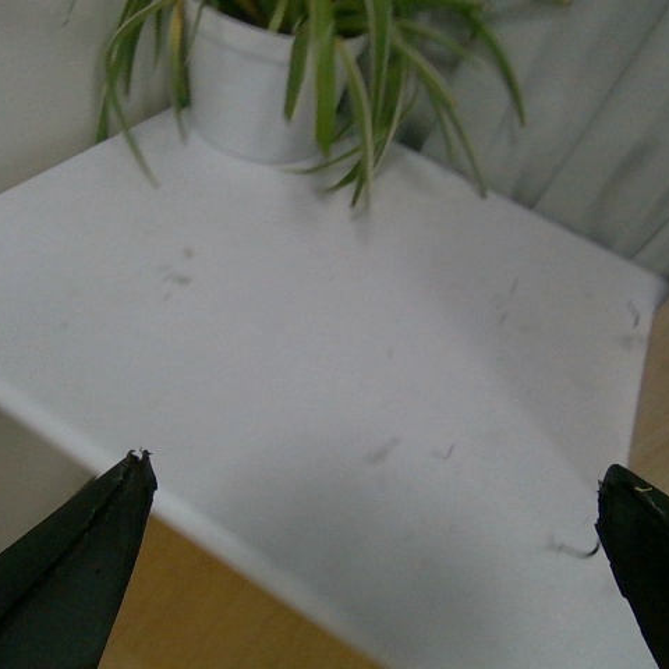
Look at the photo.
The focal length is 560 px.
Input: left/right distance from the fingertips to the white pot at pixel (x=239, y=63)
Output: 2.9 inches to the left
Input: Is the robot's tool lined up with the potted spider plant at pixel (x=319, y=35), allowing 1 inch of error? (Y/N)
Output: N
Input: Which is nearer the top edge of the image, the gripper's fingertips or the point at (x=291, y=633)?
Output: the gripper's fingertips
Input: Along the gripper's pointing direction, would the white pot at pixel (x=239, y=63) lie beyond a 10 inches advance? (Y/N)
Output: Y
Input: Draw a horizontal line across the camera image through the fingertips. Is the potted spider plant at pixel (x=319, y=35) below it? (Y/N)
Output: N
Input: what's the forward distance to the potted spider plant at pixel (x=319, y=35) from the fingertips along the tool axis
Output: 15.1 inches
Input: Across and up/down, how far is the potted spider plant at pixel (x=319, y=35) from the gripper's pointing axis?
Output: 0.3 inches to the left and 2.4 inches up
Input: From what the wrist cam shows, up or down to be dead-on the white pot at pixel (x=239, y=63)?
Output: up
